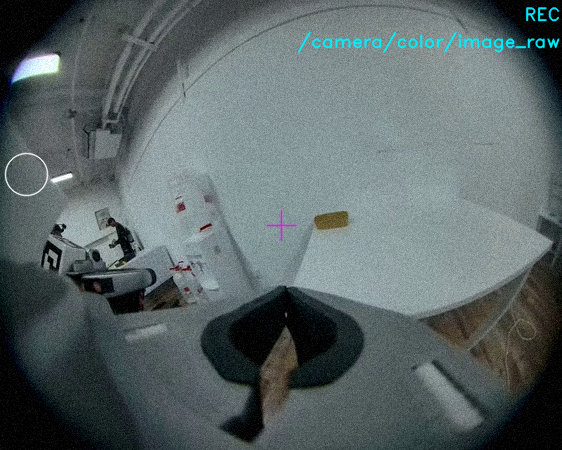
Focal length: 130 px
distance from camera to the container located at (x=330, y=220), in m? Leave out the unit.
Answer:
0.621
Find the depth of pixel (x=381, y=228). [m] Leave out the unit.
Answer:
0.481
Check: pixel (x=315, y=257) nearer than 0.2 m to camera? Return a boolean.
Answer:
false
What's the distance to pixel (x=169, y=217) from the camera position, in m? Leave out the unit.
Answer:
1.282
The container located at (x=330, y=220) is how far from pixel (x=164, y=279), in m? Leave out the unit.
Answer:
2.170
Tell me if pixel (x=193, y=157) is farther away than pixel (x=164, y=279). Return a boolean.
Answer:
false
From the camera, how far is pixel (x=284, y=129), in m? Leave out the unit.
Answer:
0.691
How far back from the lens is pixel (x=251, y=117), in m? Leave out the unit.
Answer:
0.720
